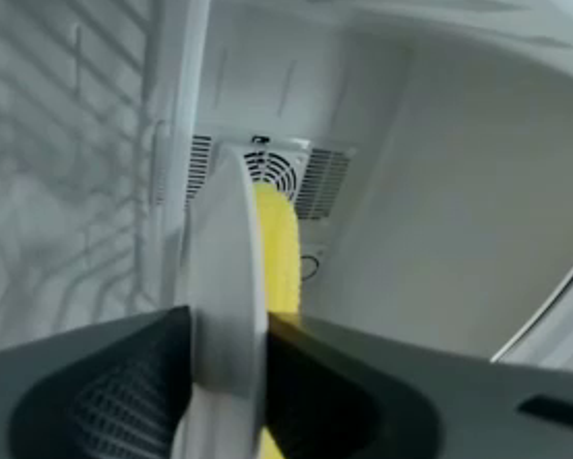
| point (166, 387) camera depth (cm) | 9.7 |
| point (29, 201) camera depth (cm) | 24.2 |
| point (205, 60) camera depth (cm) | 21.3 |
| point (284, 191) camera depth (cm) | 30.9 |
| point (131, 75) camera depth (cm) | 20.1 |
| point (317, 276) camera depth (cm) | 41.9 |
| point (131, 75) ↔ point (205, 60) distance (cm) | 6.1 |
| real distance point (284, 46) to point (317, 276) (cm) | 28.8 |
